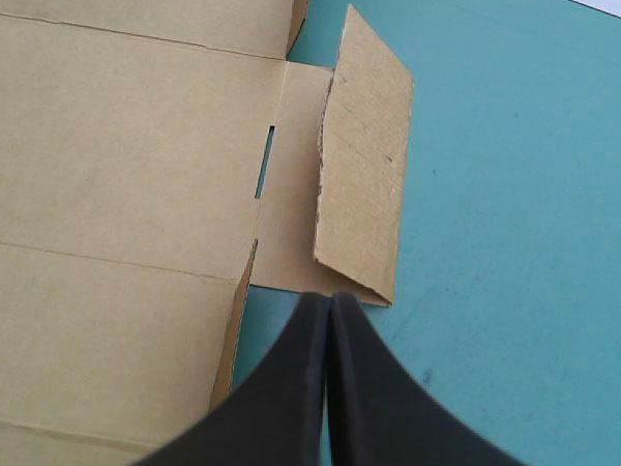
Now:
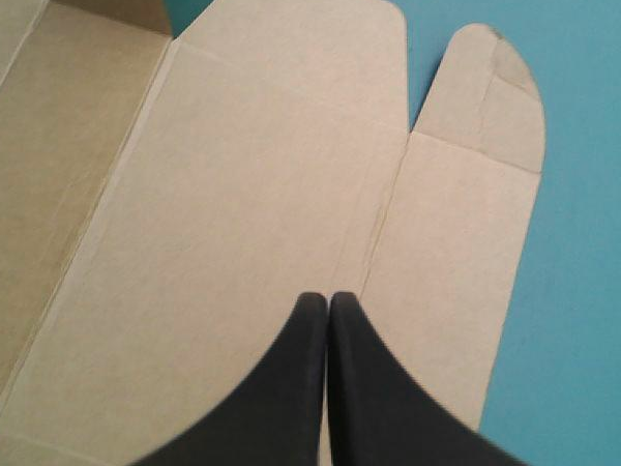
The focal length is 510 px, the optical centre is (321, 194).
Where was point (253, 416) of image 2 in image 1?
on the gripper
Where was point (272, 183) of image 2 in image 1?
hidden
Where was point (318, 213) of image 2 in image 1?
hidden
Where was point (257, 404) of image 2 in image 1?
on the gripper
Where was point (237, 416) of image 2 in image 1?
on the gripper
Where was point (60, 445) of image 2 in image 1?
out of view
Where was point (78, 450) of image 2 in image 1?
out of view
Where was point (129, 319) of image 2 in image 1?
out of view
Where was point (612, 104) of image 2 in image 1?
out of view
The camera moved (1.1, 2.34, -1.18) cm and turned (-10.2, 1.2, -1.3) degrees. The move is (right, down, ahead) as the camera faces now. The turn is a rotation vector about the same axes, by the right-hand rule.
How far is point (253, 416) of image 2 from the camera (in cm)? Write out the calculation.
Same point in image 1: it moves with the camera, so can't triangulate
Estimated depth ≈ 7.0 cm
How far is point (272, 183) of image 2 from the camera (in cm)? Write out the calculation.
Same point in image 1: hidden, so can't triangulate
Estimated depth ≈ 36.1 cm
